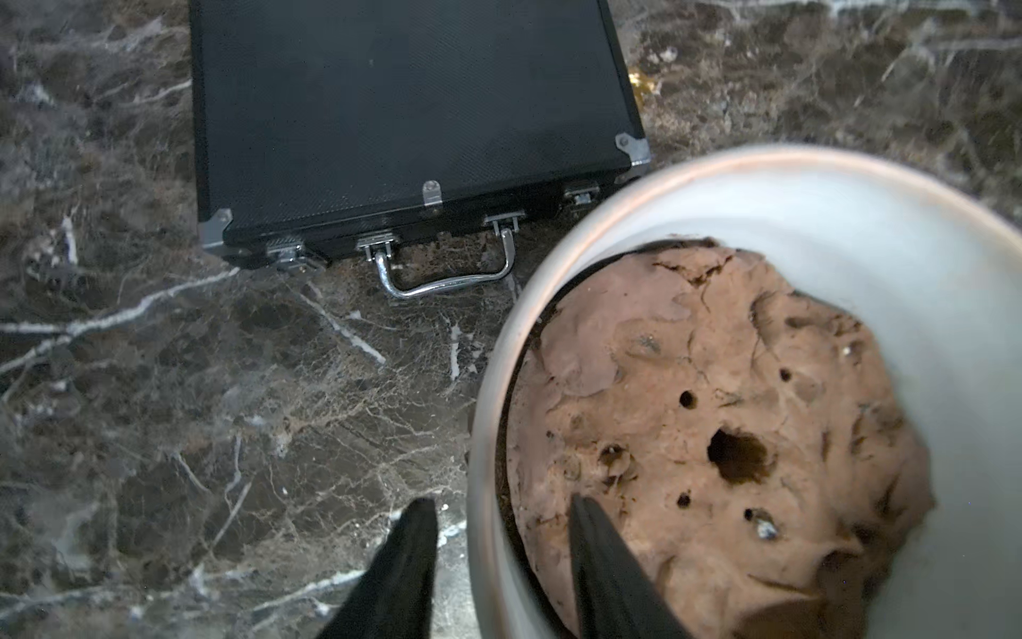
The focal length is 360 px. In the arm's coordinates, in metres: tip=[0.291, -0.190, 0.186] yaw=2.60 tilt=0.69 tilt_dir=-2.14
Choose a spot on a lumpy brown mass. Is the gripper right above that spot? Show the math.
Lumpy brown mass: at (704, 404)
Where the gripper would land: (502, 512)
Error right in the image ≈ 0.089 m
Error up in the image ≈ 0.025 m
Image right, in the arm's axes = (cos(yaw), sin(yaw)) = (cos(2.60), sin(2.60)) = (-0.857, 0.516)
Image up, in the arm's axes = (-sin(yaw), cos(yaw)) = (-0.516, -0.857)
Move = error right * image right + error up * image up = 0.089 * (-0.857, 0.516) + 0.025 * (-0.516, -0.857) = (-0.089, 0.024) m
Goal = tip + move = (0.291, -0.190) + (-0.089, 0.024) = (0.202, -0.166) m
Distance to move = sqrt((-0.089)^2 + 0.024^2) = 0.092 m
Lined up (within 0.02 m)? 0.092 >= 0.02, so no
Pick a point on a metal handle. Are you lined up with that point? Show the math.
Metal handle: at (381, 251)
Where the gripper would land: (502, 512)
Error right in the image ≈ -0.084 m
Error up in the image ≈ 0.126 m
Image right, in the arm's axes = (cos(yaw), sin(yaw)) = (cos(2.60), sin(2.60)) = (-0.857, 0.516)
Image up, in the arm's axes = (-sin(yaw), cos(yaw)) = (-0.516, -0.857)
Move = error right * image right + error up * image up = -0.084 * (-0.857, 0.516) + 0.126 * (-0.516, -0.857) = (0.007, -0.151) m
Goal = tip + move = (0.291, -0.190) + (0.007, -0.151) = (0.298, -0.341) m
Distance to move = sqrt(0.007^2 + (-0.151)^2) = 0.151 m
Lined up (within 0.02 m)? 0.151 >= 0.02, so no
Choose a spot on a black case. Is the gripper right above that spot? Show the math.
Black case: at (392, 121)
Where the gripper would land: (502, 512)
Error right in the image ≈ -0.071 m
Error up in the image ≈ 0.198 m
Image right, in the arm's axes = (cos(yaw), sin(yaw)) = (cos(2.60), sin(2.60)) = (-0.857, 0.516)
Image up, in the arm's axes = (-sin(yaw), cos(yaw)) = (-0.516, -0.857)
Move = error right * image right + error up * image up = -0.071 * (-0.857, 0.516) + 0.198 * (-0.516, -0.857) = (-0.041, -0.206) m
Goal = tip + move = (0.291, -0.190) + (-0.041, -0.206) = (0.250, -0.396) m
Distance to move = sqrt((-0.041)^2 + (-0.206)^2) = 0.210 m
Lined up (within 0.02 m)? 0.210 >= 0.02, so no
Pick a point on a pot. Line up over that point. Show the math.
Pot: at (878, 240)
Where the gripper would land: (502, 512)
Error right in the image ≈ 0.141 m
Error up in the image ≈ 0.081 m
Image right, in the arm's axes = (cos(yaw), sin(yaw)) = (cos(2.60), sin(2.60)) = (-0.857, 0.516)
Image up, in the arm's axes = (-sin(yaw), cos(yaw)) = (-0.516, -0.857)
Move = error right * image right + error up * image up = 0.141 * (-0.857, 0.516) + 0.081 * (-0.516, -0.857) = (-0.163, 0.003) m
Goal = tip + move = (0.291, -0.190) + (-0.163, 0.003) = (0.128, -0.187) m
Distance to move = sqrt((-0.163)^2 + 0.003^2) = 0.163 m
Lined up to begin with (within 0.02 m)? 0.163 >= 0.02, so no
